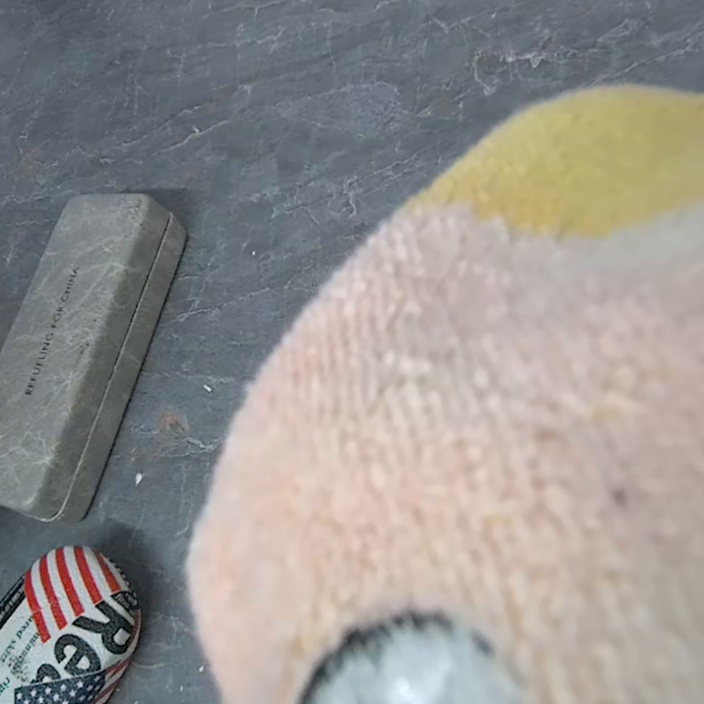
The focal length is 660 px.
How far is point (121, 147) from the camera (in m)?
0.430
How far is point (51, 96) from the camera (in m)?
0.486
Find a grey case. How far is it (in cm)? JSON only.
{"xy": [38, 440], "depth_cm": 31.9}
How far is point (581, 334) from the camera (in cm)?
5.8
